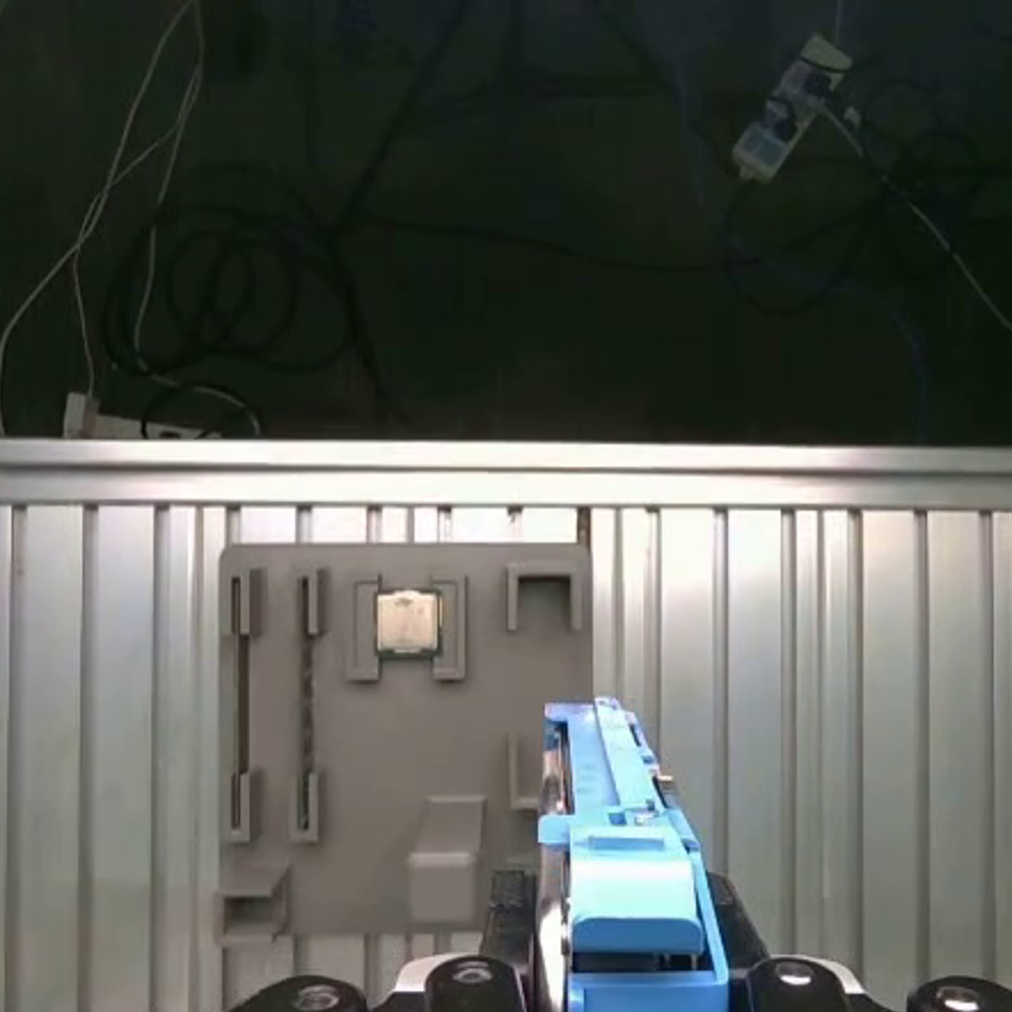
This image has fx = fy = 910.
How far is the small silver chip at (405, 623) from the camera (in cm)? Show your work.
True size ≈ 3.5 cm
Endpoints: (376, 623), (440, 623)
Size in the image = 440 − 376 = 64 px
Depth = focal length × true size ÷ size in the image = 910 × 3.5 ÷ 64 = 49.8 cm
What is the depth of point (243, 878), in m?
0.473
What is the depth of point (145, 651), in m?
0.507
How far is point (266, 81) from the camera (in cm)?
133.0
